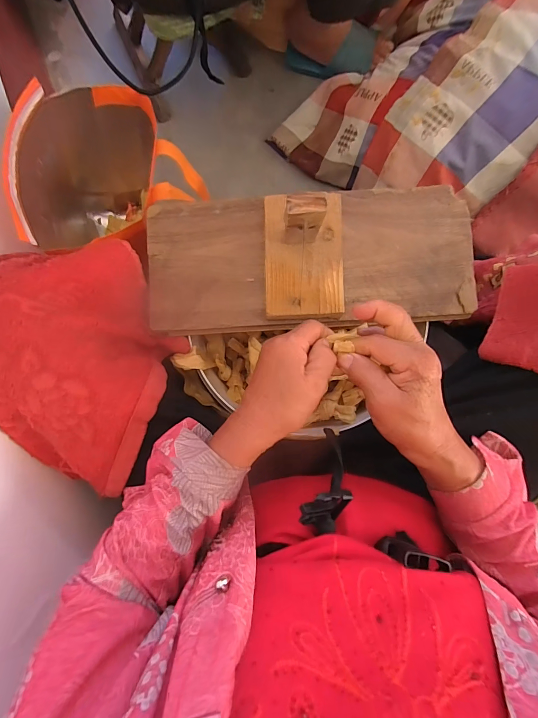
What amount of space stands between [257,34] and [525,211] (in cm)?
66.7

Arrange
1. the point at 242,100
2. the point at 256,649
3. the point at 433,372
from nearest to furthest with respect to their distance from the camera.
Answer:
the point at 256,649 < the point at 433,372 < the point at 242,100

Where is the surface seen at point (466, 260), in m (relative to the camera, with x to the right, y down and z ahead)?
(0.236, -0.117, 0.389)

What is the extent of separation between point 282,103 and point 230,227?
1.817ft

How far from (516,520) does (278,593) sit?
19.9 centimetres

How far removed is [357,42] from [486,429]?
81.5cm

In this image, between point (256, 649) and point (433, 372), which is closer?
point (256, 649)

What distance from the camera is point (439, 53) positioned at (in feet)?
1.701

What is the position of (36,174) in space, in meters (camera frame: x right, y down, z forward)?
(-0.320, -0.253, 0.448)

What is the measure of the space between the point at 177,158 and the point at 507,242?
0.587m

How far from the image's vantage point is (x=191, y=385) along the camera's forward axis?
0.463 m

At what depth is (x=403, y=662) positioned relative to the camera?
0.615 ft

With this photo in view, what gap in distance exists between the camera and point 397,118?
22.27 inches

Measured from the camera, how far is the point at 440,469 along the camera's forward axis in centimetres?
26.8

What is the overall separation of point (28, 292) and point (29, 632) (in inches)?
11.62

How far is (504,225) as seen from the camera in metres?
0.566

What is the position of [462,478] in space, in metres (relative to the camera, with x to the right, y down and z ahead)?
(0.157, 0.096, 0.264)

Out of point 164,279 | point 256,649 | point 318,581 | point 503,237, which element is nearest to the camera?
point 256,649

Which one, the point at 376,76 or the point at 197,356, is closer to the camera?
the point at 197,356

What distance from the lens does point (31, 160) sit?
1.410 ft

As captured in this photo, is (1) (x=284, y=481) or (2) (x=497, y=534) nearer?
(2) (x=497, y=534)

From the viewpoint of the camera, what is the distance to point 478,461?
0.277m

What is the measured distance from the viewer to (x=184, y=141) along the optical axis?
0.718 metres
